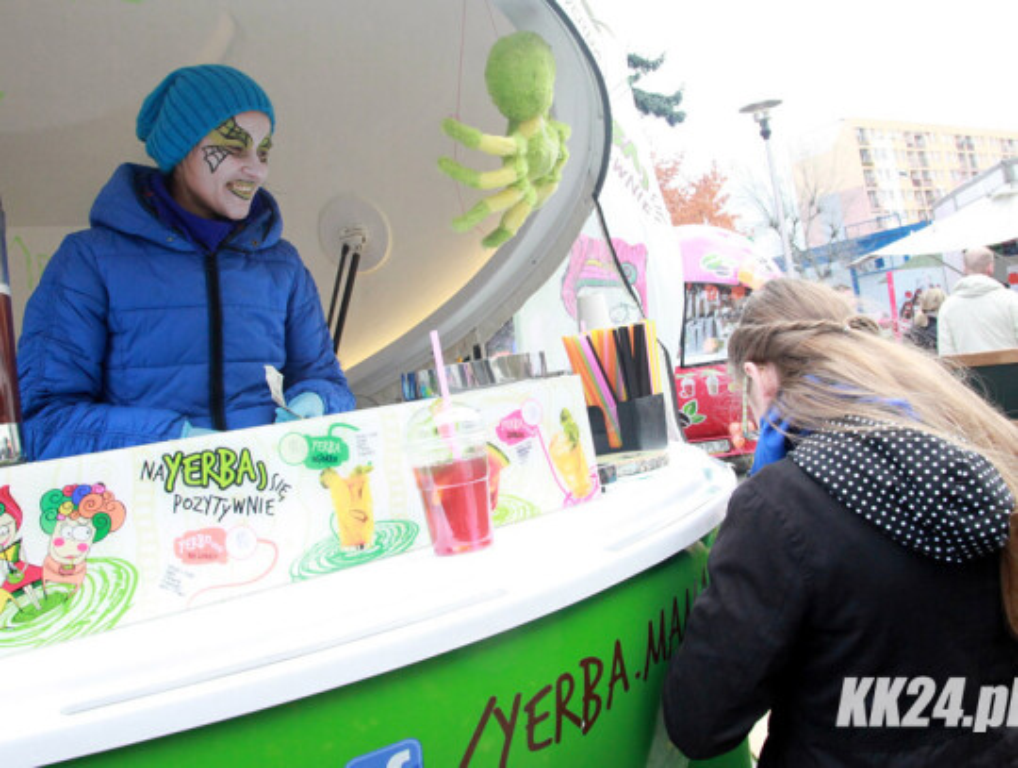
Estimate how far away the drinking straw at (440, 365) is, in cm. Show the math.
Opposite edges: (433, 330), (445, 401)
Physical size ≈ 10.2 cm
Apparent size = √((445 - 433)² + (401 - 330)²) = 72 px
Focal length ≈ 780 px
Distance from the camera = focal length × physical size / apparent size = 780 × 10.2 / 72 = 110.5 cm
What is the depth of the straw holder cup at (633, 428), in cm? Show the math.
Opposite edges: (591, 432), (666, 419)
Physical size ≈ 14.9 cm
Apparent size = √((666 - 591)² + (432 - 419)²) = 76 px
Distance from the camera = focal length × physical size / apparent size = 780 × 14.9 / 76 = 152.9 cm
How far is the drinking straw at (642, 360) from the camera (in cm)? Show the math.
Opposite edges: (639, 323), (644, 396)
Physical size ≈ 14.0 cm
Apparent size = √((644 - 639)² + (396 - 323)²) = 73 px
Distance from the camera = focal length × physical size / apparent size = 780 × 14.0 / 73 = 149.6 cm
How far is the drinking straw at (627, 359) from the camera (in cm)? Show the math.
Opposite edges: (620, 326), (631, 400)
Physical size ≈ 14.1 cm
Apparent size = √((631 - 620)² + (400 - 326)²) = 75 px
Distance from the camera = focal length × physical size / apparent size = 780 × 14.1 / 75 = 146.6 cm
